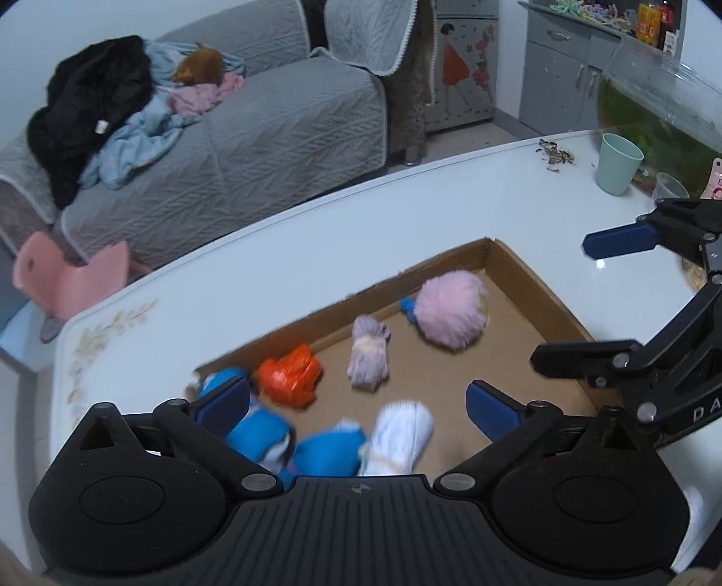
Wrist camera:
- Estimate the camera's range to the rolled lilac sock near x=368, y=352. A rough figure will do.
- about 28 centimeters
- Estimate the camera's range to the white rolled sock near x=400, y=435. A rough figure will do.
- about 24 centimeters
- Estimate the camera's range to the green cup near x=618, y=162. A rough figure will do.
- about 35 centimeters
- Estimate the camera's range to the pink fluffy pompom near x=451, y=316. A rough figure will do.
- about 27 centimeters
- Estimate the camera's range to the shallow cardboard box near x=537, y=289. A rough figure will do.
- about 28 centimeters
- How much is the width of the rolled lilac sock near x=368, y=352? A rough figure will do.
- about 3 centimeters
